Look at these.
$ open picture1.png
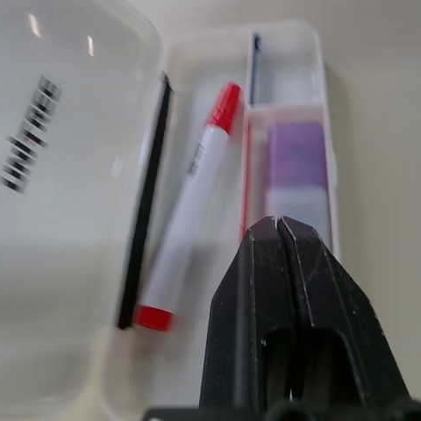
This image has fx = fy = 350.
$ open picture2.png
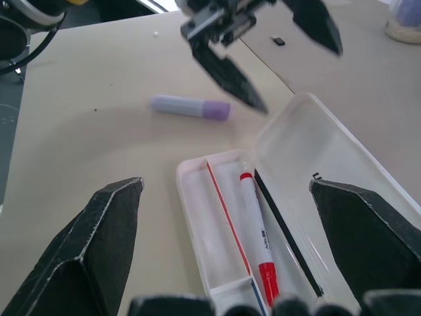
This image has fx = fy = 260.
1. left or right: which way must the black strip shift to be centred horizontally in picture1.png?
right
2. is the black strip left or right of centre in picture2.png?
right
